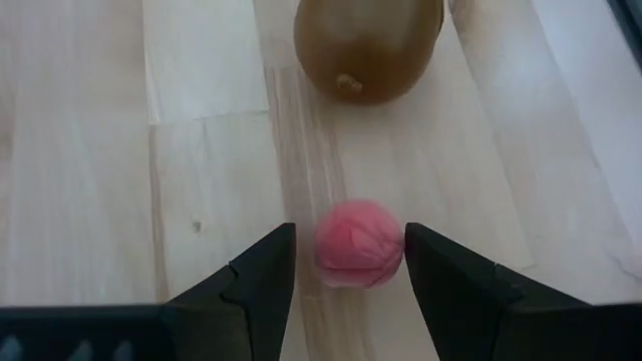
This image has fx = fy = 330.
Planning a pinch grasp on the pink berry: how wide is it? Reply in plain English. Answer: The width across the pink berry works out to 2.9 centimetres.
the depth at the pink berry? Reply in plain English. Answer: Measured from the camera, the pink berry is 10.0 centimetres away.
